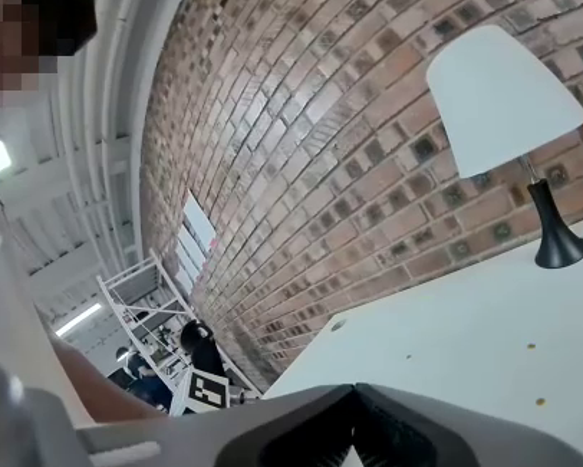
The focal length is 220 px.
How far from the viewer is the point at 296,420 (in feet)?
0.197

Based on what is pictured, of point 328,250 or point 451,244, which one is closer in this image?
point 451,244

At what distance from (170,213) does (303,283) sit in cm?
119.9

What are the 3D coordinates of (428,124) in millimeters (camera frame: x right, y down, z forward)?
(266, -244, 385)

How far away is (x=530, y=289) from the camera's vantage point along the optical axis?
188 millimetres

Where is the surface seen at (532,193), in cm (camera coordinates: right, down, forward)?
(35.7, -8.8, 21.0)

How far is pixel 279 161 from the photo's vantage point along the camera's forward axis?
0.703 m

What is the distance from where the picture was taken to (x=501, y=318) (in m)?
0.191

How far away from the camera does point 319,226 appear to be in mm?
675

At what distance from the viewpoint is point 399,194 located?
18.61 inches

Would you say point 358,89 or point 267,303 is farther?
point 267,303

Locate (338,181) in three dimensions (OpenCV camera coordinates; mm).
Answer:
(120, -141, 581)

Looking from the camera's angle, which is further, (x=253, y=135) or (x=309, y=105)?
(x=253, y=135)

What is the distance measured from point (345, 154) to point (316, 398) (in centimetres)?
55.5

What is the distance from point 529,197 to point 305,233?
0.617 m

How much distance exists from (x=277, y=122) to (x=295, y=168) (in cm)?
15.0

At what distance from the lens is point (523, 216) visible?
285 millimetres

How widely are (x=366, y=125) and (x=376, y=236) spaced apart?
0.910 feet

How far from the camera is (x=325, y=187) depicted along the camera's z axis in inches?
24.17

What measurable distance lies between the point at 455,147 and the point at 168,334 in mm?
2699

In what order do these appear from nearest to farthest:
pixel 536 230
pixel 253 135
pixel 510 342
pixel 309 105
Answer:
pixel 510 342
pixel 536 230
pixel 309 105
pixel 253 135

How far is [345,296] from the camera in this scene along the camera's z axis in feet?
2.287

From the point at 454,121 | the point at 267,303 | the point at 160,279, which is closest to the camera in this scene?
the point at 454,121
